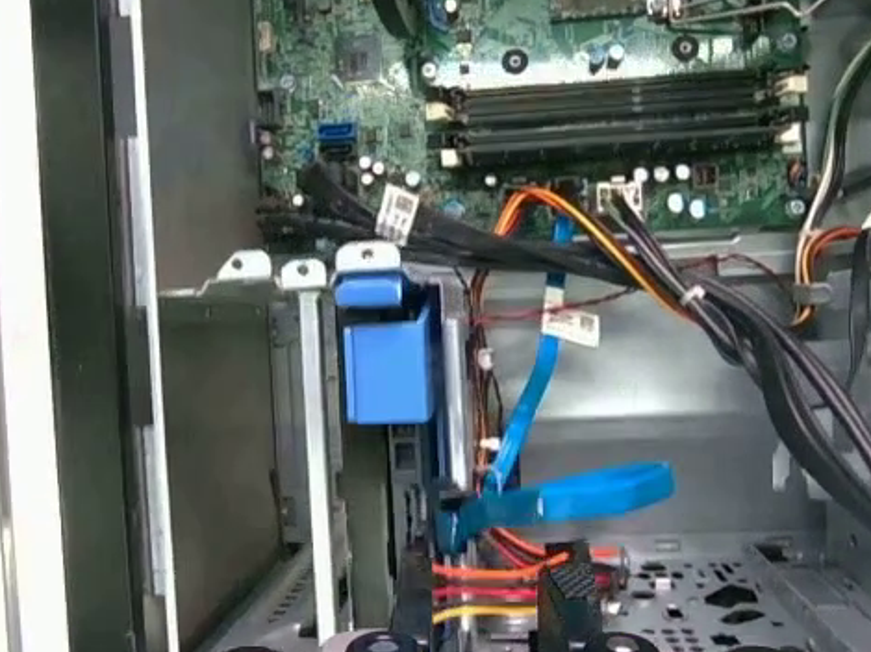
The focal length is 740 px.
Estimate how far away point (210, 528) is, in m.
0.267
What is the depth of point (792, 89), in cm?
30.4
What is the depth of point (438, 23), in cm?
32.6
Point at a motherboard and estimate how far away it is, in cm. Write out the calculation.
Location: (480, 28)
Opposite edges: (256, 50), (807, 50)
Apparent span = 807 − 256 = 551 px
Actual span ≈ 24.8 cm
Distance from the camera = focal length × actual span ÷ apparent span = 740 × 24.8 ÷ 551 = 33.3 cm
